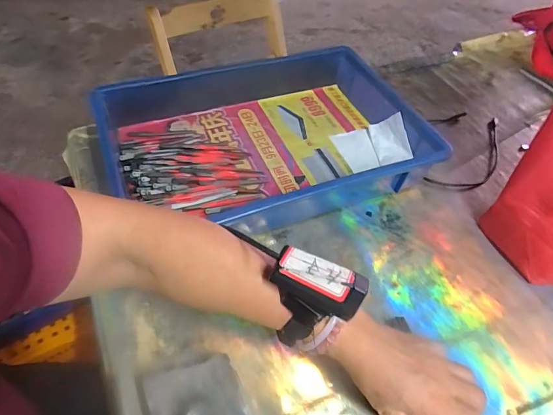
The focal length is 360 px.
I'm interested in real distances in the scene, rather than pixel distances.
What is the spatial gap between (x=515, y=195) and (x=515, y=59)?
21.13 inches

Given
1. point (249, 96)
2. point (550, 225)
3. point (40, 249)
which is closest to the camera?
point (40, 249)

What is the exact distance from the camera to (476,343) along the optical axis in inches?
16.08

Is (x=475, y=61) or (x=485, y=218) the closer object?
(x=485, y=218)

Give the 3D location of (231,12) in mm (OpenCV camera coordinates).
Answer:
(-117, -506, 944)

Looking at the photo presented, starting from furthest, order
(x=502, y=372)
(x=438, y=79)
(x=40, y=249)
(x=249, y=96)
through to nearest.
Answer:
(x=438, y=79), (x=249, y=96), (x=502, y=372), (x=40, y=249)

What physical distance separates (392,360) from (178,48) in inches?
72.38

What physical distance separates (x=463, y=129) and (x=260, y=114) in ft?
1.147

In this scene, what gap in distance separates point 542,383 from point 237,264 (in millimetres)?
352

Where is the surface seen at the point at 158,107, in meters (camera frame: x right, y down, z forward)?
(-0.188, -0.160, 0.573)

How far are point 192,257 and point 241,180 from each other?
0.799 feet

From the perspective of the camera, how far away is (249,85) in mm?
605

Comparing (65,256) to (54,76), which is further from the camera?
(54,76)

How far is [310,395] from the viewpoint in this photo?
363 mm

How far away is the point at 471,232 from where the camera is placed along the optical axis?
0.511 metres

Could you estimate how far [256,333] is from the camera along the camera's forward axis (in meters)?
0.397

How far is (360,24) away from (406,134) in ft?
5.509

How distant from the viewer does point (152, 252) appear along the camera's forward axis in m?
0.264

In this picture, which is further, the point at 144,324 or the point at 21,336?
the point at 21,336

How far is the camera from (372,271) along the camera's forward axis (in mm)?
451

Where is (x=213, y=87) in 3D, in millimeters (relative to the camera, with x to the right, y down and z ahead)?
(-103, -193, 584)

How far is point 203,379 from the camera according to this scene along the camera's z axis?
334 mm

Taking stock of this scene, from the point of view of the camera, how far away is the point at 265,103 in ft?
2.082
